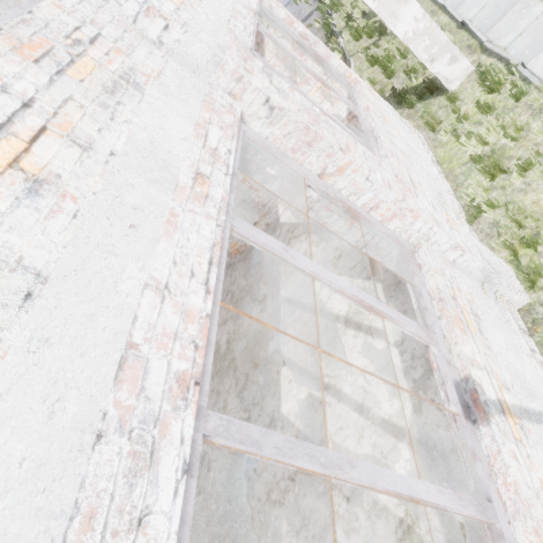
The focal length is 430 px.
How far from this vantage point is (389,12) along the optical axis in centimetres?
753

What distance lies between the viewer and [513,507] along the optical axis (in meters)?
2.52

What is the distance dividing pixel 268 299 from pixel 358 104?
150 inches

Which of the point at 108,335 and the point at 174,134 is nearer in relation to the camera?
the point at 108,335

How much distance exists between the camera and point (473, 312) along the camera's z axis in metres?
4.03

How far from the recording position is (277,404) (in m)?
6.41

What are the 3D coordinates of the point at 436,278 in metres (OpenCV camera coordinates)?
(1.58, 0.07, 3.94)

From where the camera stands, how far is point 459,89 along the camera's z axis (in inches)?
323

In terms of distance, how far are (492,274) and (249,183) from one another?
18.6 ft

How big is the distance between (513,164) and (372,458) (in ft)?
14.6

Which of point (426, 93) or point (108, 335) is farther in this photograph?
point (426, 93)

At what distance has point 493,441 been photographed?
280 centimetres

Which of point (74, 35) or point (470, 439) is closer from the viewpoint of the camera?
point (74, 35)

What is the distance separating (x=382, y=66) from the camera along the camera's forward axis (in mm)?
11272

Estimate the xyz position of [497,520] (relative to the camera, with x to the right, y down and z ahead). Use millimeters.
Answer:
(1347, 1475, 2458)

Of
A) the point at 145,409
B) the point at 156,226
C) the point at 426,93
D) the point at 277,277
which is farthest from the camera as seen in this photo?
the point at 426,93

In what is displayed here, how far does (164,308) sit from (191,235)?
19.2 inches

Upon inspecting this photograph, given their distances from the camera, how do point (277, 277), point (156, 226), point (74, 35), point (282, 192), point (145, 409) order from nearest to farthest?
point (145, 409) < point (156, 226) < point (74, 35) < point (282, 192) < point (277, 277)

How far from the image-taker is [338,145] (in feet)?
12.5

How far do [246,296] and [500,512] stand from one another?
6974mm

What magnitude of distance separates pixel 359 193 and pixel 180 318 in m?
2.71

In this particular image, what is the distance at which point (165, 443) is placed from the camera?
142 cm

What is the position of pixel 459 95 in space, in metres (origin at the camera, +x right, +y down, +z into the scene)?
(3.74, -3.48, 8.13)
